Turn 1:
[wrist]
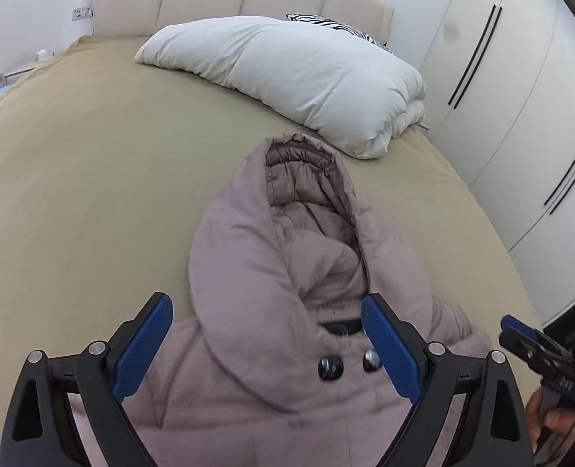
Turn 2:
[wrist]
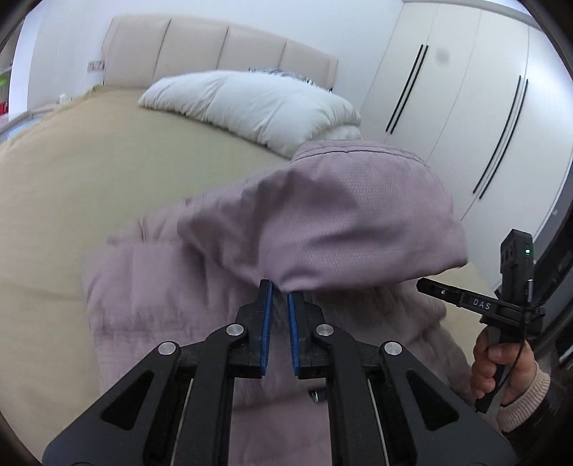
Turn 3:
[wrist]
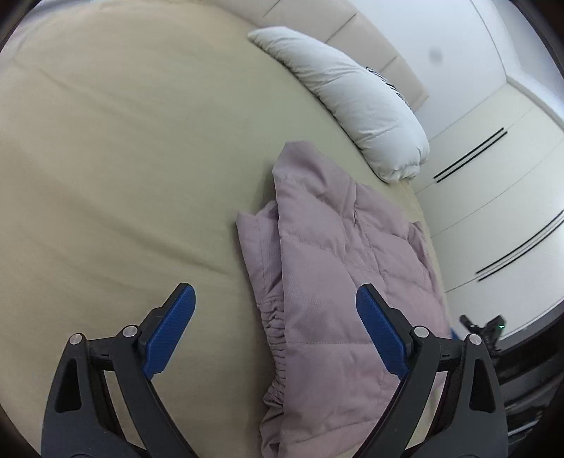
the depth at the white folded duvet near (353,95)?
552 millimetres.

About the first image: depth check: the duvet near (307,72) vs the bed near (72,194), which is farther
The duvet is farther.

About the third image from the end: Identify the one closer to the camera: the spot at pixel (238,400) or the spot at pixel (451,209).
Closer: the spot at pixel (238,400)

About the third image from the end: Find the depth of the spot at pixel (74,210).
I'd say 220 millimetres.

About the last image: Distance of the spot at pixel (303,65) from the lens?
597 millimetres from the camera.

